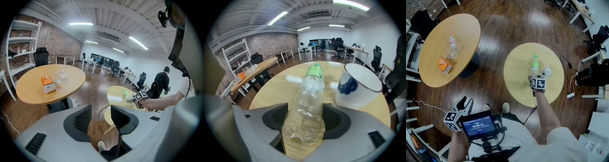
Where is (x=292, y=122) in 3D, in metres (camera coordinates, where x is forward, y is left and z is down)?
(0.085, 0.028, 0.100)

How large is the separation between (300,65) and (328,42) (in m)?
5.774

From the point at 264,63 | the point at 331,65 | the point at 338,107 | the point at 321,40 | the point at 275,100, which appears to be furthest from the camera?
the point at 321,40

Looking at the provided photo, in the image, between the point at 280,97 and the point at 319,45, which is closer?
the point at 280,97

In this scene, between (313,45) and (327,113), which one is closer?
(327,113)

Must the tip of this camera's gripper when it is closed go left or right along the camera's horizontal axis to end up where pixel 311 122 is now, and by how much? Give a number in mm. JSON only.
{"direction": "right", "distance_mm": 20}

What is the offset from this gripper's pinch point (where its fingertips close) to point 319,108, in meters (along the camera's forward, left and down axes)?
(-0.005, -0.040, 0.018)

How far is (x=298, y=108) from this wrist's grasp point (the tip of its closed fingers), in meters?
0.025

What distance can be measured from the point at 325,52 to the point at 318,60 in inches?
90.06

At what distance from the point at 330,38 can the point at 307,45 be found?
3.636 m

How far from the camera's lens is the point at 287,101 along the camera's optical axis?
0.430 ft

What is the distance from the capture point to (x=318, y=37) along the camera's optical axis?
13.312 ft

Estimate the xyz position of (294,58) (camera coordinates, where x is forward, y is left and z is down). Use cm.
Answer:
(336.6, 79.0, -154.3)

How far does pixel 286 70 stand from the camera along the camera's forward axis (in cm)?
29.2

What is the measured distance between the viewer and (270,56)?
2.584 meters

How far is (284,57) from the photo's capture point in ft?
12.324

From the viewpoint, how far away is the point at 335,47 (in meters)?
2.129

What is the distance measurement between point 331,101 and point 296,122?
0.337ft

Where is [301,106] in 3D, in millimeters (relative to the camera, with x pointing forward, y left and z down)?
(110, 10, 69)

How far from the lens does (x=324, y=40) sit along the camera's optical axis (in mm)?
3995

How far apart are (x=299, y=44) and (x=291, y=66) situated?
4826 mm

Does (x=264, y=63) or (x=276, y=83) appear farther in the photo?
(x=264, y=63)

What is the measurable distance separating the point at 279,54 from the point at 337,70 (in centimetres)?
414.2

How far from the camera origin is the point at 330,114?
0.063 metres

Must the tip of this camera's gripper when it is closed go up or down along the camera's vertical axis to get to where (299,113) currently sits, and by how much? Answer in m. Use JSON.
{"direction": "down", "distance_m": 0.029}

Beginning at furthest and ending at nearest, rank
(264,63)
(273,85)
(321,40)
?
(321,40)
(264,63)
(273,85)

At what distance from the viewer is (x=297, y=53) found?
4909 mm
